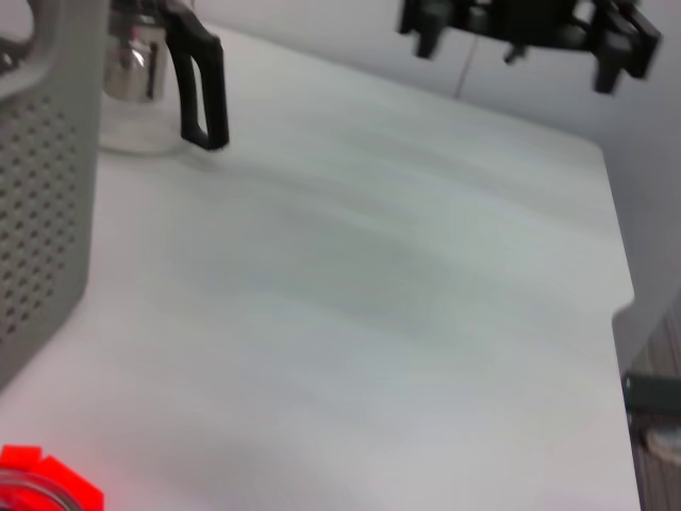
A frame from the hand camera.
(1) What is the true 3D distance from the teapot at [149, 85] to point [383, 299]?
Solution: 10.6 inches
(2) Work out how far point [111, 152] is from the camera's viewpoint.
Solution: 21.3 inches
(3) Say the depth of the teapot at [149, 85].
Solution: 21.2 inches
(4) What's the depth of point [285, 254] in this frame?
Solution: 18.6 inches
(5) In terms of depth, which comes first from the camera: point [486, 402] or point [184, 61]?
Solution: point [486, 402]
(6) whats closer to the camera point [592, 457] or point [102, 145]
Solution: point [592, 457]
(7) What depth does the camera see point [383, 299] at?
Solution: 17.8 inches
